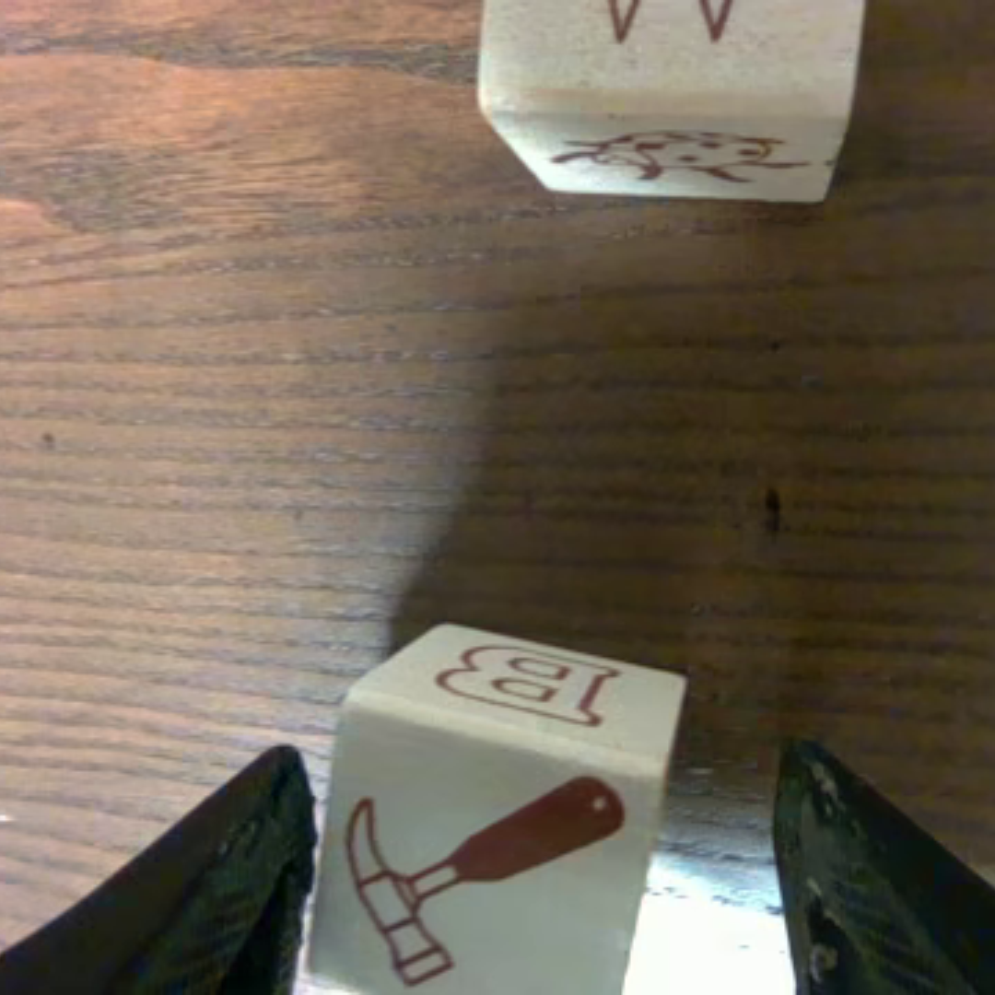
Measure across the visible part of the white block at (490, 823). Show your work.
Real size ≈ 3.0 cm
Edges: (329, 796), (651, 851)
Apparent size = √((651 − 329)² + (851 − 796)²) = 327 px
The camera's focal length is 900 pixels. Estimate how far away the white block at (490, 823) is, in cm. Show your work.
Depth = focal length × real size ÷ apparent size = 900 × 3.0 ÷ 327 = 8.3 cm
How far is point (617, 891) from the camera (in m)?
0.077
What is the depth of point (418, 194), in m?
0.108
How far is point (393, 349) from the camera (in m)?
0.110
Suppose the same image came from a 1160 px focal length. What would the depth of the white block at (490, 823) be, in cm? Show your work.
Depth = focal length × real size ÷ apparent size = 1160 × 3.0 ÷ 327 = 10.6 cm
